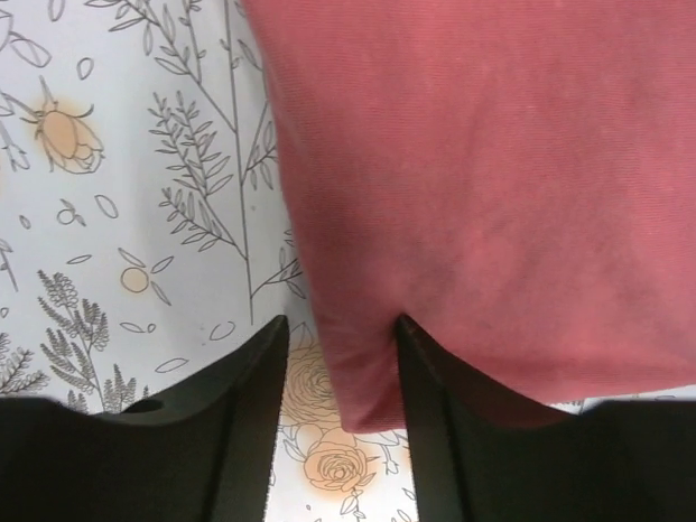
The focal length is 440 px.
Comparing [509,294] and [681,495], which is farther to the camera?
[509,294]

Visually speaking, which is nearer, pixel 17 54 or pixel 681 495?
pixel 681 495

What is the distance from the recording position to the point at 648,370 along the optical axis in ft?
0.495

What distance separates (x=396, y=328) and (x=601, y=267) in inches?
2.60

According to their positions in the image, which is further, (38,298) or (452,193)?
(38,298)

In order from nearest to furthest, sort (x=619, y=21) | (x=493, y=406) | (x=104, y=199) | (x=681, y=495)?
(x=681, y=495)
(x=493, y=406)
(x=619, y=21)
(x=104, y=199)

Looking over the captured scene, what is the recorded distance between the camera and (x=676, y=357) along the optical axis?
14.8 cm

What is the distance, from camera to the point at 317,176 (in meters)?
0.124

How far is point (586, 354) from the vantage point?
0.489 feet

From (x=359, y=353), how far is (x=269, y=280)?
3.9 centimetres

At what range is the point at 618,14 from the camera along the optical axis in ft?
0.373

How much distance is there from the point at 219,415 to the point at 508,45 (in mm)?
111

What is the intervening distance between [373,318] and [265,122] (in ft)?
0.225

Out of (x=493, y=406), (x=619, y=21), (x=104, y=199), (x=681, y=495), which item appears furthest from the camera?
(x=104, y=199)

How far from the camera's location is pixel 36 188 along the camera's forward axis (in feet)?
0.438

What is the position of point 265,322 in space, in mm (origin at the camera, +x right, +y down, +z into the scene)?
(-29, 21, 152)

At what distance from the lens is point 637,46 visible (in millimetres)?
115

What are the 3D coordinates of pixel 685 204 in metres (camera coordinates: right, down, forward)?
(0.098, -0.016, 0.127)

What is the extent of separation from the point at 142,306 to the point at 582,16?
0.156m

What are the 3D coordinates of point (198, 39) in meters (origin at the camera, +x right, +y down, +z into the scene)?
(-0.041, -0.060, 0.120)

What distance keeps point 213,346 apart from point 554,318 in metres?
0.116

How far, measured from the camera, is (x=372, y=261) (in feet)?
0.438

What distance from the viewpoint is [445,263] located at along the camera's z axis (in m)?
0.135
